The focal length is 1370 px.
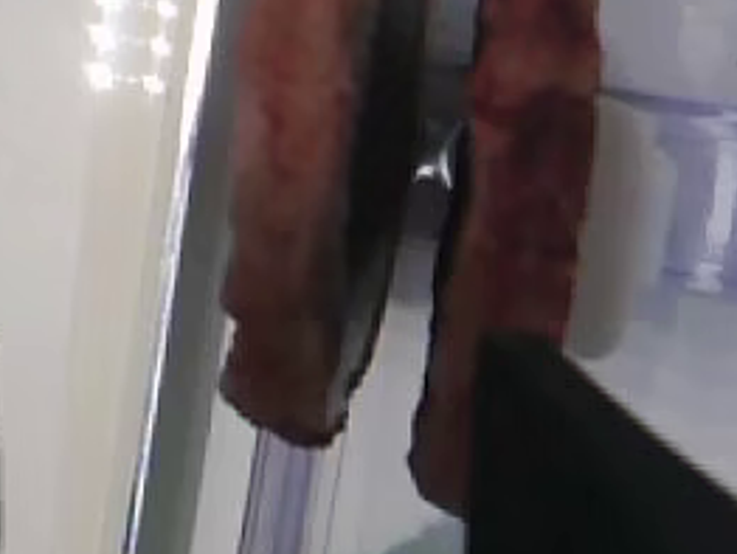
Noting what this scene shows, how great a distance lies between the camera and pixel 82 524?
0.277m

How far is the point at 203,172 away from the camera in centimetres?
25.7

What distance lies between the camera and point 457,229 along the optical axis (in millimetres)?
174

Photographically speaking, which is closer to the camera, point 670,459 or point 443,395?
point 670,459

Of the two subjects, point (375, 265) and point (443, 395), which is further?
point (375, 265)

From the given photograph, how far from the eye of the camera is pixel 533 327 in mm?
165

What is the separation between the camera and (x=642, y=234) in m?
0.258

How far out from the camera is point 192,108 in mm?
256

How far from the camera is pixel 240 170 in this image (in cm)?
17.1

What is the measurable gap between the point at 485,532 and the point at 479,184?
0.056 m

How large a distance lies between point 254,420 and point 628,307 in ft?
0.319

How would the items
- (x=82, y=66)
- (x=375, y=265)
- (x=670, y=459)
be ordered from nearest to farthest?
(x=670, y=459) → (x=375, y=265) → (x=82, y=66)

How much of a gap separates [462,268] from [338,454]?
0.364 feet

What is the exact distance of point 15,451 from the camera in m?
0.274

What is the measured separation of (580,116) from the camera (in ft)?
0.536

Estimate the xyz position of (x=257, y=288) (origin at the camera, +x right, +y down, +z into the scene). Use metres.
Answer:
(-0.014, 0.001, 0.175)

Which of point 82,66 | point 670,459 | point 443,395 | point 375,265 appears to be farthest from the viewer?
point 82,66

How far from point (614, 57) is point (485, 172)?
96 mm

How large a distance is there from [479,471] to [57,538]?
6.97 inches

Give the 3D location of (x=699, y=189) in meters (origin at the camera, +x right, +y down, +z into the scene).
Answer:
(0.059, -0.016, 0.255)

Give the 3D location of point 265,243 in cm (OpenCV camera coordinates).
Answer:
(-1.3, -0.4, 17.2)

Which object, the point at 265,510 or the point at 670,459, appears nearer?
the point at 670,459

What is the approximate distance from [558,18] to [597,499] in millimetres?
90
